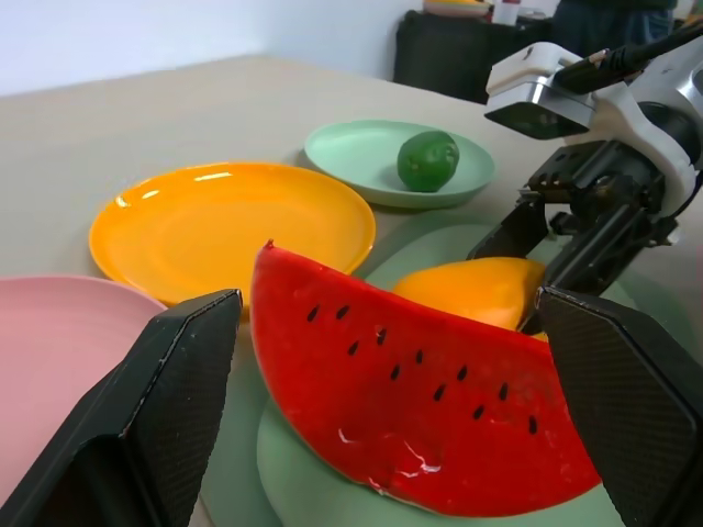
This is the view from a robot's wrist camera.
the point at (266, 348) depth (from camera) = 17.8 centimetres.
shallower of the point at (378, 132) and the point at (152, 332) = The point at (152, 332).
the point at (489, 30) depth estimate = 108.1 centimetres.
